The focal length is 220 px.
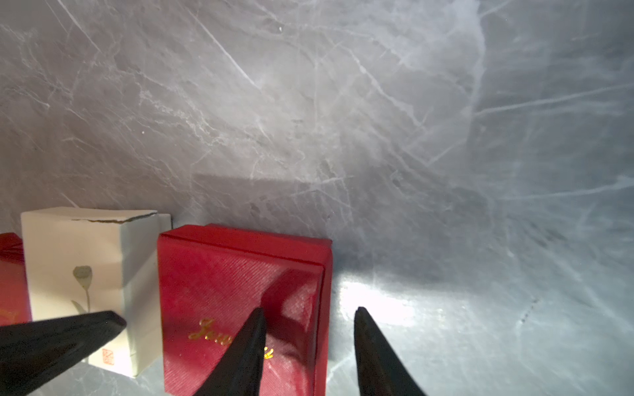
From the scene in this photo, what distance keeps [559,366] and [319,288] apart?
12.2 centimetres

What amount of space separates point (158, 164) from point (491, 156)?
19.7cm

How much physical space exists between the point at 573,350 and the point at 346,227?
4.55 inches

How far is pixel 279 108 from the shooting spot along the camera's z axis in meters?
0.13

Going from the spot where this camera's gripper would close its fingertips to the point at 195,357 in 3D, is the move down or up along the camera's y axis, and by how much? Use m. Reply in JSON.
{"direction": "down", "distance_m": 0.026}

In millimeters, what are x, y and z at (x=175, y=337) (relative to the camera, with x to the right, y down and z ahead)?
(-68, 68, 113)

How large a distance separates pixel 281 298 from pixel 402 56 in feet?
0.39

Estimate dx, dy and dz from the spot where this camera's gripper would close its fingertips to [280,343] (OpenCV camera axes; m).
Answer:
(-0.013, 0.010, 0.001)

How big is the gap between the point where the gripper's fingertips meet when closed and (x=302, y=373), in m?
0.02

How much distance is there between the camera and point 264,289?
0.10 meters

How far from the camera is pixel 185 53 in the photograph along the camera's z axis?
0.14 metres

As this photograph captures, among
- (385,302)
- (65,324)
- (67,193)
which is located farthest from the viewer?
(67,193)

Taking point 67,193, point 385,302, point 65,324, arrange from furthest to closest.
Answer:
point 67,193, point 385,302, point 65,324

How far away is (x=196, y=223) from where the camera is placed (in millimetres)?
152

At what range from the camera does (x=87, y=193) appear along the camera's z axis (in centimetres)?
17.8

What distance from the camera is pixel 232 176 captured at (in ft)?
0.46

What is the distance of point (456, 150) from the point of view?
107 mm

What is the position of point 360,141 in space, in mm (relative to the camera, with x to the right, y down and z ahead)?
(27, -26, 118)

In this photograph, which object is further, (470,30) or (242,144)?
(242,144)

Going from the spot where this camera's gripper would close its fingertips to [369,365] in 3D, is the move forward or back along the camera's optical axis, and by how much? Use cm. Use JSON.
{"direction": "back", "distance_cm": 2.0}

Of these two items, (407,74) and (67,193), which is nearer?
(407,74)

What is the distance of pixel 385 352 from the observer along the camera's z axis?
0.227ft

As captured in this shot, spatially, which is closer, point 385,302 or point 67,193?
point 385,302

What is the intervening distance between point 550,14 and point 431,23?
45 mm

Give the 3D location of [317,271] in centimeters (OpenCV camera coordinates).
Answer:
(0.3, 2.9, 9.0)

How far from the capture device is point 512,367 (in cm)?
11.0
